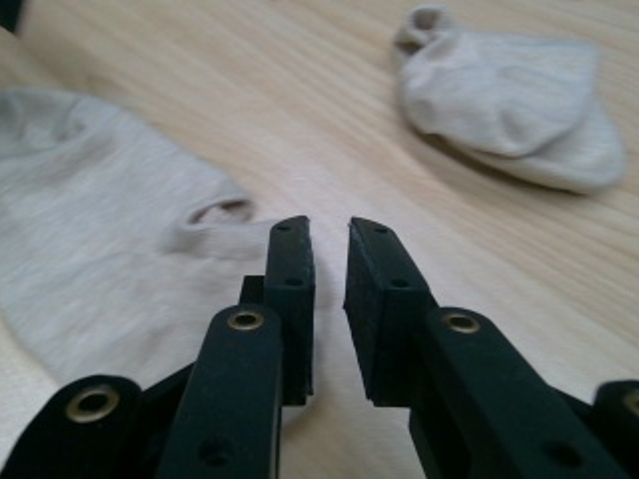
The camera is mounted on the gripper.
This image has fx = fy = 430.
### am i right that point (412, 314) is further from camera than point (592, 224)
no

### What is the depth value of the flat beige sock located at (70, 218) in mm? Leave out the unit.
148

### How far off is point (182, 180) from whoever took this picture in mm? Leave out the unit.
159

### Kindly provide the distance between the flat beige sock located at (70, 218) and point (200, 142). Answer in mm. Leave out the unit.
58

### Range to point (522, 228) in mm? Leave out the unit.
159

